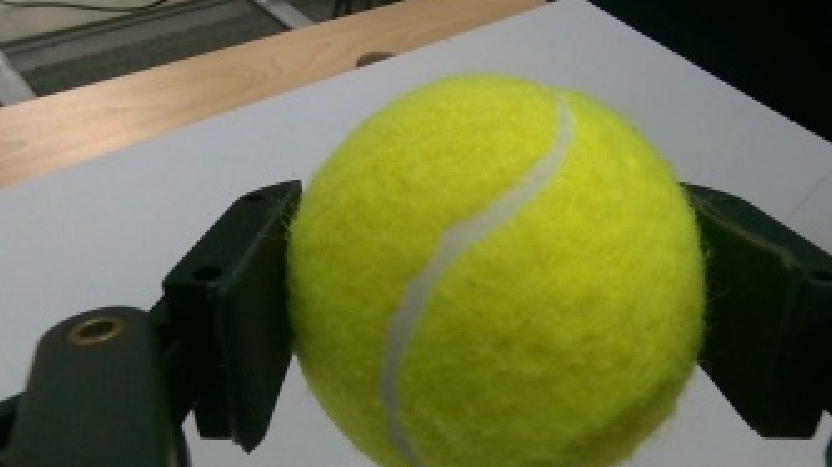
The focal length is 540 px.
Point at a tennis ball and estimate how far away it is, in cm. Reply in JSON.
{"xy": [495, 263], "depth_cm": 7.1}
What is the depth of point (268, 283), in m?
0.087
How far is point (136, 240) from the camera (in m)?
0.280
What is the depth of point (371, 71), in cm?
41.9
